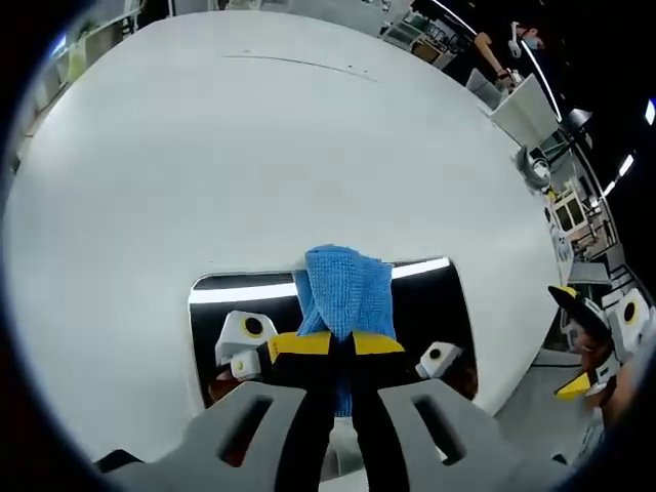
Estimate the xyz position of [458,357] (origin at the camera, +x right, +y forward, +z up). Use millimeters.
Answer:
(119, 165, -111)

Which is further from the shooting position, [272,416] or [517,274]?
[517,274]

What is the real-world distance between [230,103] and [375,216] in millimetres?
210

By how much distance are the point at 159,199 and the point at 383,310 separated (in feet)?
0.623

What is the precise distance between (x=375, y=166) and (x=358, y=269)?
0.136m

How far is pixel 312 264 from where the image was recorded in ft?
0.442

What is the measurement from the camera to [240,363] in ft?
0.313

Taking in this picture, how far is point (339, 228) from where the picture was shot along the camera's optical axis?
0.175 meters

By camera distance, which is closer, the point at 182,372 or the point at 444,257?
the point at 182,372

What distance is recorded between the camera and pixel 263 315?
0.121 meters

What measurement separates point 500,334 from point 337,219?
0.254m

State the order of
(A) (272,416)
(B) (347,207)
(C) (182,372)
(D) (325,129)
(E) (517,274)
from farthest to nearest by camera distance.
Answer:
(E) (517,274) → (D) (325,129) → (B) (347,207) → (C) (182,372) → (A) (272,416)

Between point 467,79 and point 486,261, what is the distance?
4.859 feet

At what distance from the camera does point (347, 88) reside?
285 mm

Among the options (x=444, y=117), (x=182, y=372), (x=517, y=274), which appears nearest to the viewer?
(x=182, y=372)

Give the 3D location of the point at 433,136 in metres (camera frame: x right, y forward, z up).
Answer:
(0.165, 0.315, 0.181)

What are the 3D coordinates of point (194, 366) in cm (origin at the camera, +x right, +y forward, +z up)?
(-8.9, 9.7, -7.7)

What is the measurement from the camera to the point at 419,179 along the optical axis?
24.3 cm

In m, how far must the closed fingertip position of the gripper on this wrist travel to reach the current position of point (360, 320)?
0.017

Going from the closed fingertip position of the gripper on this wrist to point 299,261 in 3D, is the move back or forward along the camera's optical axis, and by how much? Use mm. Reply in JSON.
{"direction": "forward", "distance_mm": 26}

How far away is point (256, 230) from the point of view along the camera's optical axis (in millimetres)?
150

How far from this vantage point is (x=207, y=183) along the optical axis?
149mm

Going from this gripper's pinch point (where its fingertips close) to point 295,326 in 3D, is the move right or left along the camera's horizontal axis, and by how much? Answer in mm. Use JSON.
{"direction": "left", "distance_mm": 23}

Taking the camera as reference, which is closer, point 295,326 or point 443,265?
point 295,326

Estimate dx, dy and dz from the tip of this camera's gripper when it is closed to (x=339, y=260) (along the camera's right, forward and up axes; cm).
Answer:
(0.5, 0.7, 3.9)

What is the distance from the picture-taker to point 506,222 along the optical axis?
0.314m

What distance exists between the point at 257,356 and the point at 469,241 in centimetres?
25.9
